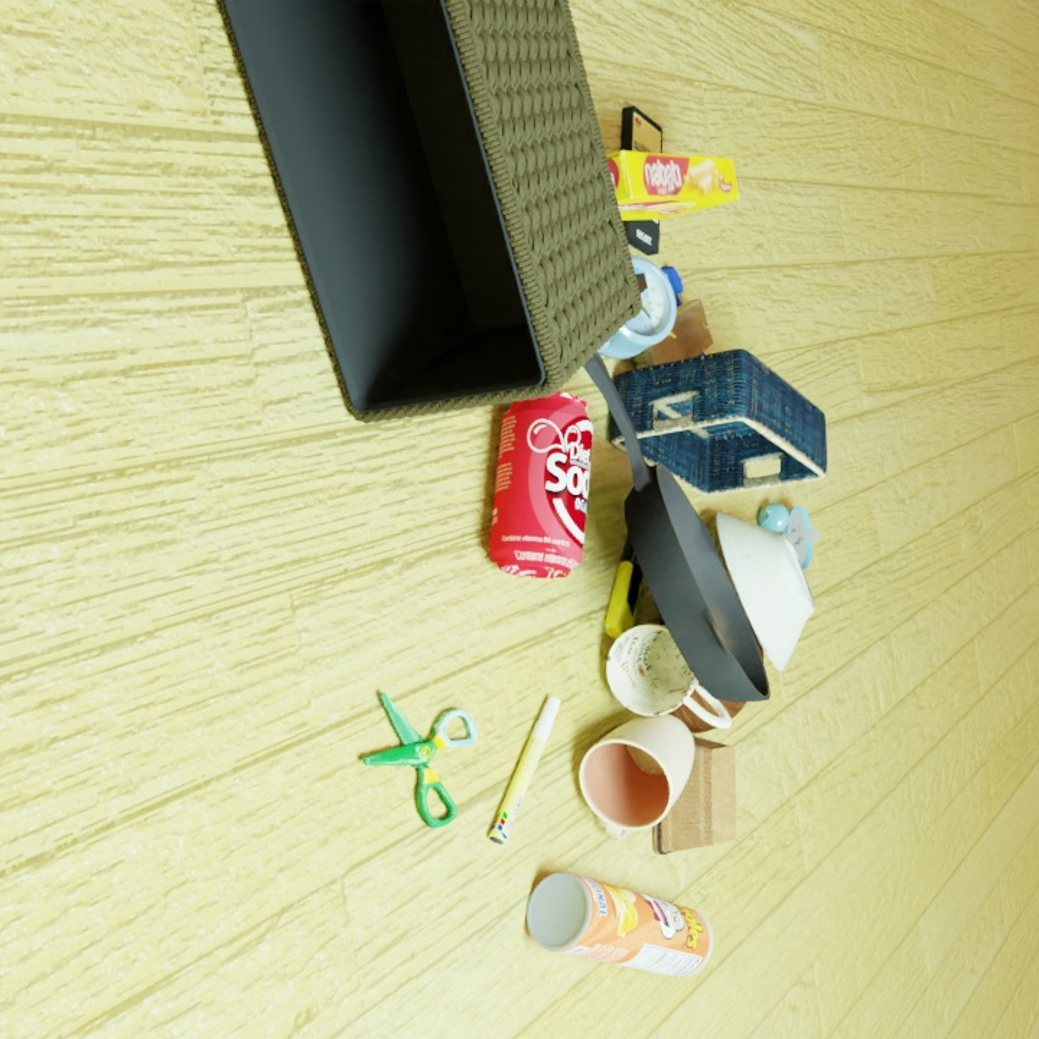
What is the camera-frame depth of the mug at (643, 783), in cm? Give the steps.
Edges: (636, 718), (636, 831)
Real size across the view ≈ 10.1 cm
Size in the image = 831 - 718 = 113 px
Focal length ≈ 1320 px
Depth = focal length · real size / size in the image = 1320 · 10.1 / 113 = 118.0 cm
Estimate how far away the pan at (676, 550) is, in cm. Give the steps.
Edges: (588, 361), (744, 702)
Real size across the view ≈ 32.6 cm
Size in the image = √((744 - 588)² + (702 - 361)²) = 375 px
Depth = focal length · real size / size in the image = 1320 · 32.6 / 375 = 114.8 cm
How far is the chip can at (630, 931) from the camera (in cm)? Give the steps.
Edges: (527, 904), (712, 946)
Real size across the view ≈ 16.4 cm
Size in the image = √((712 - 527)² + (946 - 904)²) = 190 px
Depth = focal length · real size / size in the image = 1320 · 16.4 / 190 = 113.9 cm
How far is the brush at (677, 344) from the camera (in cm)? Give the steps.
Edges: (698, 300), (635, 368)
Real size across the view ≈ 9.1 cm
Size in the image = √((698 - 635)² + (368 - 300)²) = 93 px
Depth = focal length · real size / size in the image = 1320 · 9.1 / 93 = 129.2 cm
